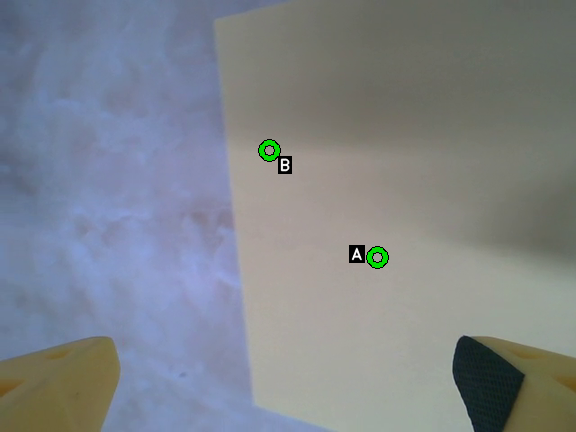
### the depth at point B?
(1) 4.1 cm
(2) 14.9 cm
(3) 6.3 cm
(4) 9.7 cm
(2) 14.9 cm

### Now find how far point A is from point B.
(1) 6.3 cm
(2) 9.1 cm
(1) 6.3 cm

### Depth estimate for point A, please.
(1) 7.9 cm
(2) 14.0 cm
(2) 14.0 cm

